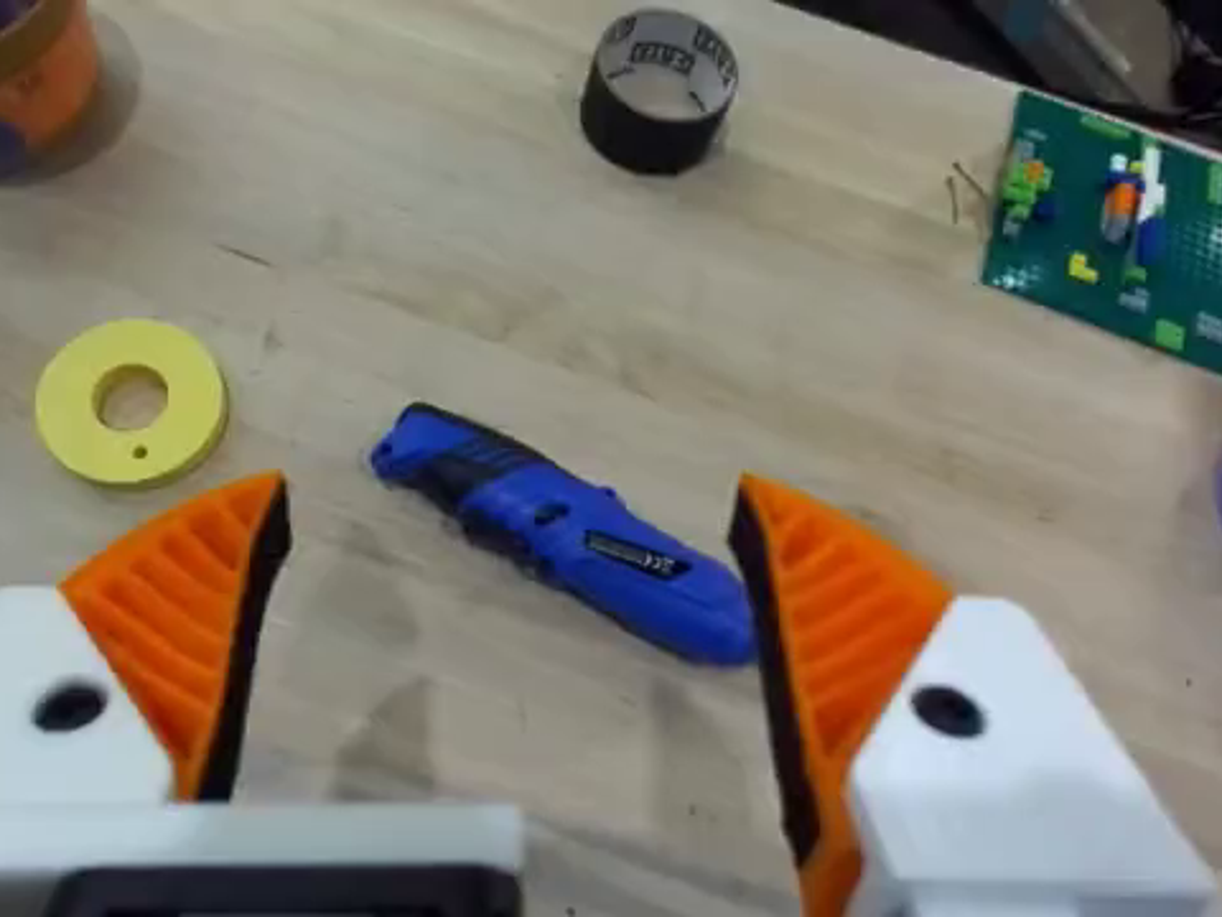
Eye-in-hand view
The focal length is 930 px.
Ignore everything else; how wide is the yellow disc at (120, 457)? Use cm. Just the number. 9.0
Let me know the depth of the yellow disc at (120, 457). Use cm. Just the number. 44.8
